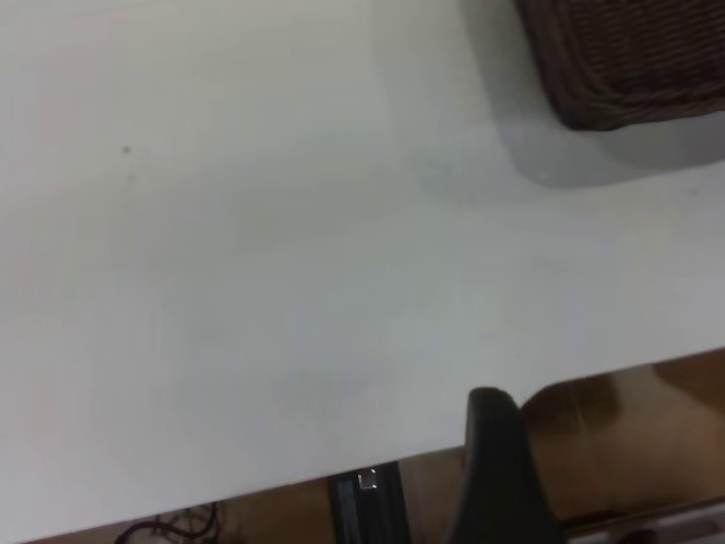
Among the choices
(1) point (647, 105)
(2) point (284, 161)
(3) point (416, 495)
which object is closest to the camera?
(1) point (647, 105)

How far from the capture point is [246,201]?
1.486 ft

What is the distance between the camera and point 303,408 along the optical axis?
416mm

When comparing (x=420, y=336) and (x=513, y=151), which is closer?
(x=420, y=336)

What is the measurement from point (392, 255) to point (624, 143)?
0.584ft

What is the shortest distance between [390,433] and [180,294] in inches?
6.13

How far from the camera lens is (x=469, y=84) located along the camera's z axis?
482 mm

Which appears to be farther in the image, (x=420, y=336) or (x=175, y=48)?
(x=175, y=48)

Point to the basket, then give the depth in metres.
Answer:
(633,57), 0.473 metres

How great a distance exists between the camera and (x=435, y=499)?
121.9 cm

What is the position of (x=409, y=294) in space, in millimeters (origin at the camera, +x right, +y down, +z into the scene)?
(25, 9, 439)

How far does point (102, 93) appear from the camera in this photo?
0.470 meters

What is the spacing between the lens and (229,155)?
46.1cm

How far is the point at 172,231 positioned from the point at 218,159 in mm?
57

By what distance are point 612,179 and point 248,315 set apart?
0.256m

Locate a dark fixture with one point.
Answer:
(363, 510)

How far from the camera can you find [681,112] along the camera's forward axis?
383 millimetres

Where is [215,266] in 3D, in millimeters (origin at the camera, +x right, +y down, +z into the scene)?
(-98, -9, 440)

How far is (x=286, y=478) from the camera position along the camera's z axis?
0.404m
